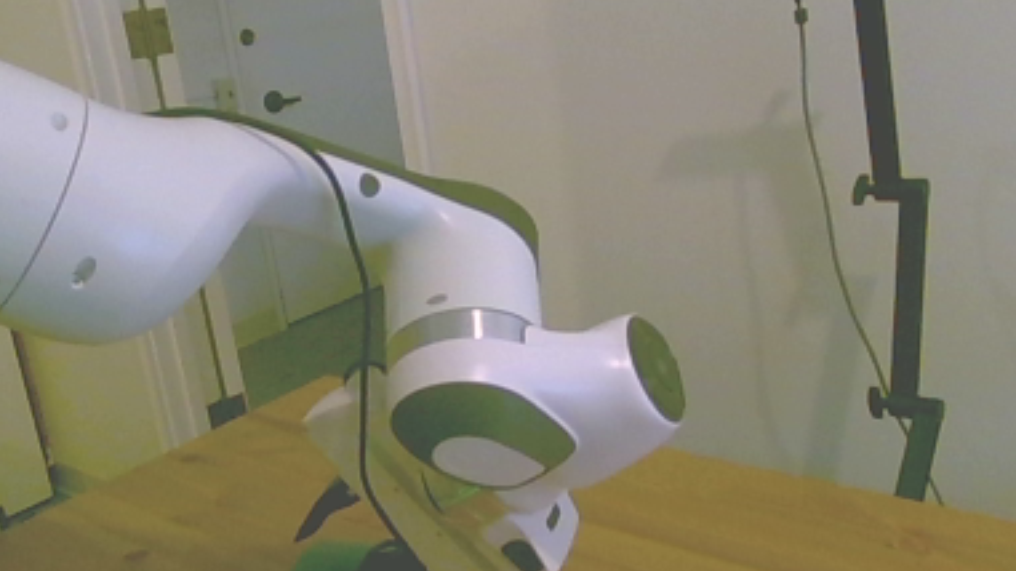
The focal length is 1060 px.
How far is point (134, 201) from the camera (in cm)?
45.0
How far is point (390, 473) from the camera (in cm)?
73.0
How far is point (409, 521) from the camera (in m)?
0.74
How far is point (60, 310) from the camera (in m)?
0.45
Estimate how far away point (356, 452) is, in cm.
73.3
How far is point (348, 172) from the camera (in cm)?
59.0
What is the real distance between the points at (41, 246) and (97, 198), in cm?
3.0
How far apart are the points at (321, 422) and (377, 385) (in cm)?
5.2
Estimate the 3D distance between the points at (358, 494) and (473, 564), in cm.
9.6
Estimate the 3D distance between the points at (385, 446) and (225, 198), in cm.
28.2
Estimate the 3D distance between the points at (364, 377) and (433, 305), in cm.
14.1
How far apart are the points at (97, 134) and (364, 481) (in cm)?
36.9
